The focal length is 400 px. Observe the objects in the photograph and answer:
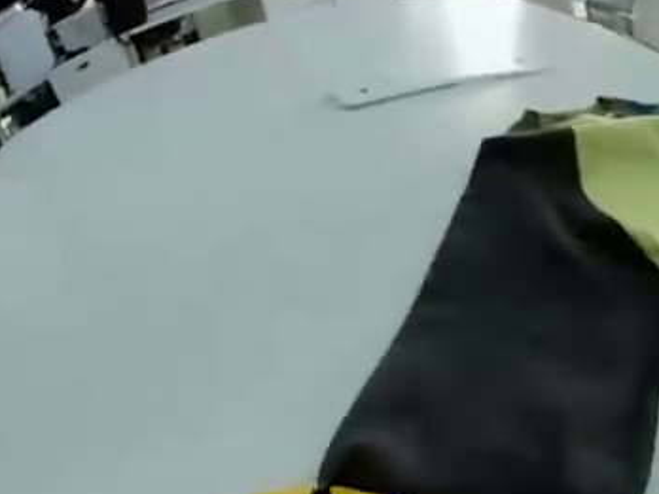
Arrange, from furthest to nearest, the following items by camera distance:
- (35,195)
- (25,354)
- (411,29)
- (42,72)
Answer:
(42,72), (411,29), (35,195), (25,354)

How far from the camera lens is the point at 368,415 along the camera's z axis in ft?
0.45

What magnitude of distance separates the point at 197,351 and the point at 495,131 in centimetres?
27.2

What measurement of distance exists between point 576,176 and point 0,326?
0.42m

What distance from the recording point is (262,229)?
0.808 feet

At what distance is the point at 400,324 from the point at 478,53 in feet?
1.42

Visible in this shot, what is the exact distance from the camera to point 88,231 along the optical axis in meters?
0.29

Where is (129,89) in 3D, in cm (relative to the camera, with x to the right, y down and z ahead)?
(-34.4, -29.4, 61.3)

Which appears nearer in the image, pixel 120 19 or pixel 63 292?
pixel 63 292

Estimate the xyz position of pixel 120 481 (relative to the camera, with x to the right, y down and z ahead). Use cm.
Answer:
(-9.6, 10.2, 14.1)

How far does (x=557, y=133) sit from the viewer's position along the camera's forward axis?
0.781 feet

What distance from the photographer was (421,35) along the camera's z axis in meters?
0.54

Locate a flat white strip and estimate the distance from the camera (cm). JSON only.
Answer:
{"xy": [436, 80], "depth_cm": 38.6}

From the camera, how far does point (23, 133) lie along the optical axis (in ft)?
2.14

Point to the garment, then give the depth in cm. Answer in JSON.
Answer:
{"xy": [546, 345], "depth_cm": 14.5}

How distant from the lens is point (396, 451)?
12.3 centimetres

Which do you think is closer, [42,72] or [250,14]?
[42,72]

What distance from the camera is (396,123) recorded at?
32.5 cm

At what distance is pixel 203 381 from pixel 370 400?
0.264ft

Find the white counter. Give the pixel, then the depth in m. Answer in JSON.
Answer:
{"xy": [129, 288], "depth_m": 0.230}
